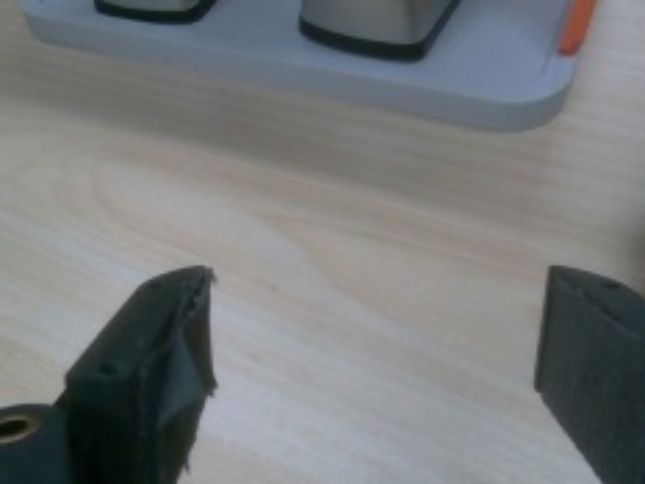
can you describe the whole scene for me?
two dark gripper fingers are held apart over a light wood-grain surface, with nothing between them. at the top there's part of a grey base with rounded corners, holding two metallic-looking things with black bottom edges. there's also a bit of something orange at the base's right side.
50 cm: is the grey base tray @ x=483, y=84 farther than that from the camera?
nope
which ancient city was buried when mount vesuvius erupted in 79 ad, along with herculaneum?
pompeii was buried in that eruption.
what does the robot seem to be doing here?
it's hard to tell from one photo, but the empty gripper is over the table near a grey base, maybe about to reach for something.
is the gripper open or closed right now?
it's open
